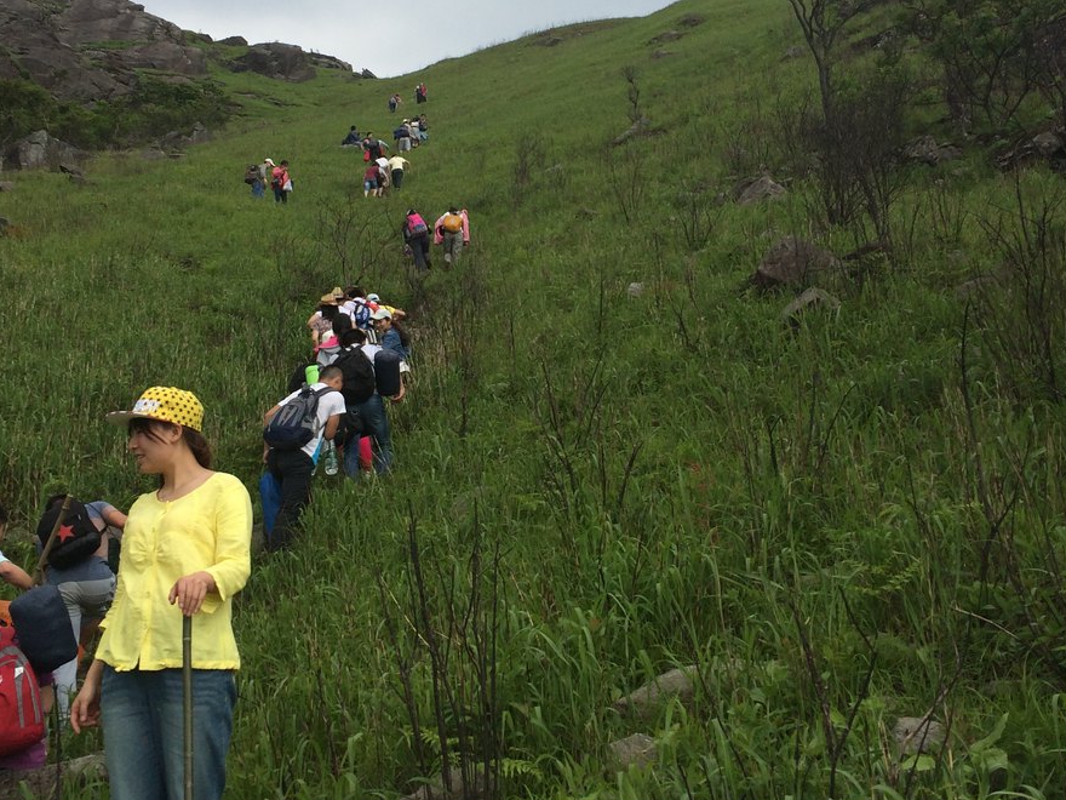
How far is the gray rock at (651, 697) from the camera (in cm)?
328.1
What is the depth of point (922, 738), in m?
2.66
